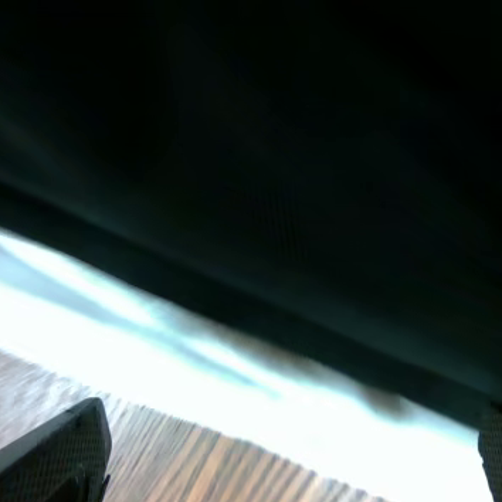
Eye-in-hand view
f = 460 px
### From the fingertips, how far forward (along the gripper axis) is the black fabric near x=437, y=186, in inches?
1.1

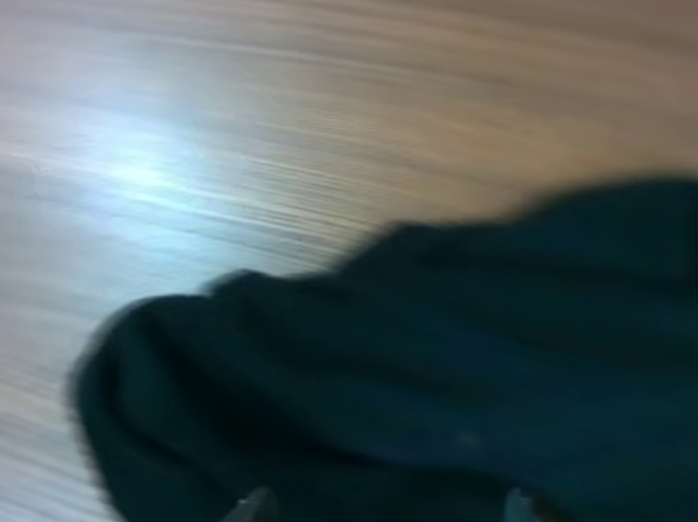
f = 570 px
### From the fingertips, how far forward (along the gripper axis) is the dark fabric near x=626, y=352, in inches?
6.8

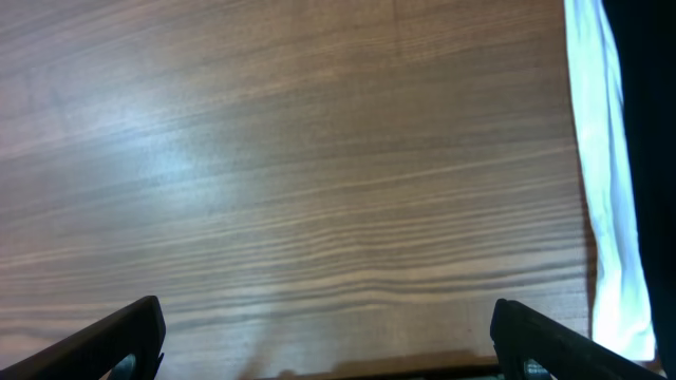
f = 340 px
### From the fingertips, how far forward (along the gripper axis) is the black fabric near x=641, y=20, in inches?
11.3

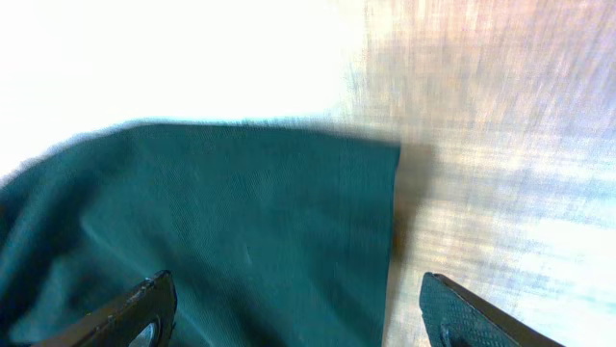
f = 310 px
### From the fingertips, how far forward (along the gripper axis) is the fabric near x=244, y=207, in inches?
1.9

